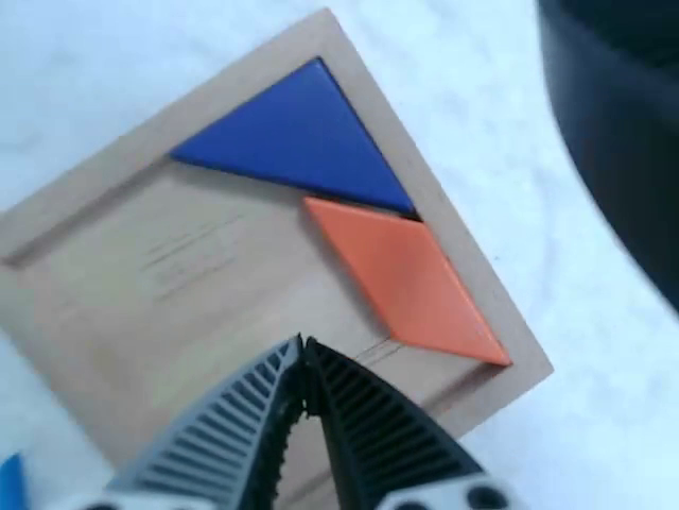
The photo places the orange parallelogram at (403,282) at a depth of 0.129 meters.
The photo places the spot at pixel (580,425) at a depth of 0.146 meters.
The photo places the square wooden tray at (472,292) at a depth of 0.133 meters.
The photo places the spot at pixel (362,255) at a depth of 0.128 meters.
The photo places the blue triangle at (302,138) at a depth of 0.125 meters.
The photo places the spot at pixel (655,394) at a depth of 0.147 meters.
Checking the spot at pixel (138,480) against the spot at pixel (64,117), the farther from the camera turns out to be the spot at pixel (64,117).
